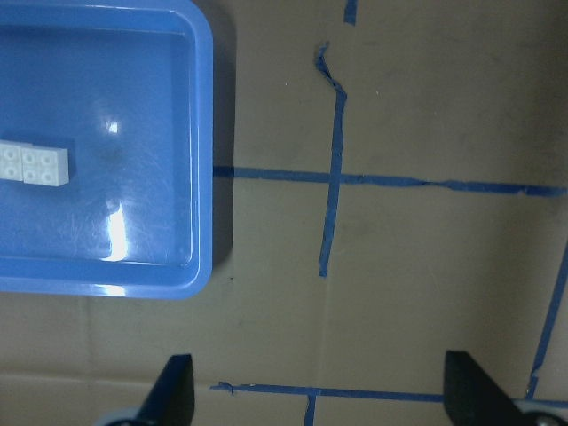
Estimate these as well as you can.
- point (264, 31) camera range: 35.2 cm
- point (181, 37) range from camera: 35.3 cm
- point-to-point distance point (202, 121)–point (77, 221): 16.8 cm
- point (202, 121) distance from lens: 34.4 cm
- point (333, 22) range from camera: 34.9 cm
